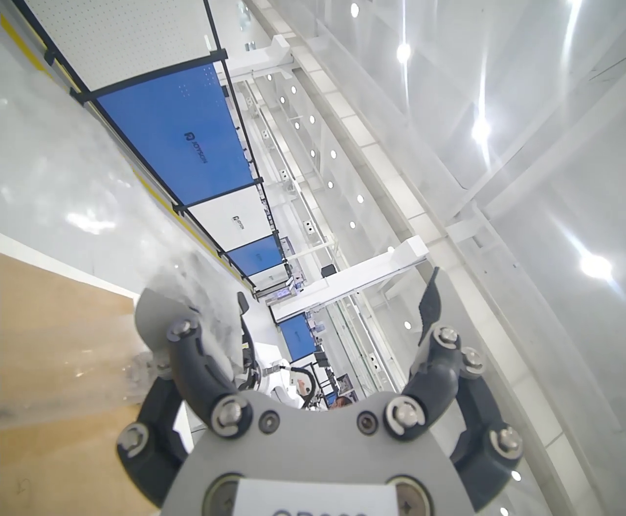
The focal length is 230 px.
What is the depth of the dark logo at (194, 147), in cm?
220.8
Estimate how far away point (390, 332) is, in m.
7.278
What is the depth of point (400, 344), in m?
7.078
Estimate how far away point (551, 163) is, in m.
3.260
